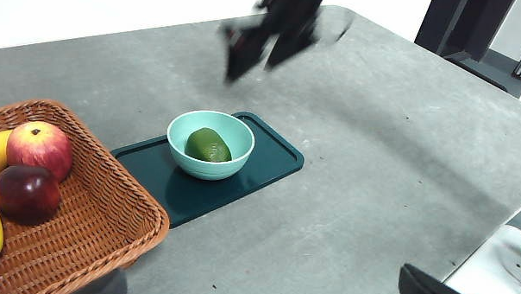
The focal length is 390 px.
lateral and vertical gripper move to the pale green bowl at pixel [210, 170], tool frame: 73 millimeters to the left, then 97 millimeters down
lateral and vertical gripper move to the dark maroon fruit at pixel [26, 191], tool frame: 248 millimeters to the left, then 81 millimeters down
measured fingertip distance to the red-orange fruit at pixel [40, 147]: 415 millimeters
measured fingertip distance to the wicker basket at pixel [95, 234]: 377 millimeters
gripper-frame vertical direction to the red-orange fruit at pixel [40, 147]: down
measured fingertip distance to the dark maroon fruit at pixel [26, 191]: 379 millimeters
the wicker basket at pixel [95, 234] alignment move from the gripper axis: 193 millimeters to the left, then 140 millimeters down
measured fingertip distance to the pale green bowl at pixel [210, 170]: 408 millimeters
